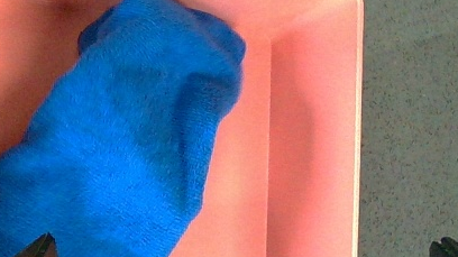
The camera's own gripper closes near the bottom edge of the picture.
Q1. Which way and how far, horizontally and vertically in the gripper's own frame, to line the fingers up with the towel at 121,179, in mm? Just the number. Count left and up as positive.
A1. [52, -73]

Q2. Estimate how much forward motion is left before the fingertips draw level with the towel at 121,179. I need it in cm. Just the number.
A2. 13.6

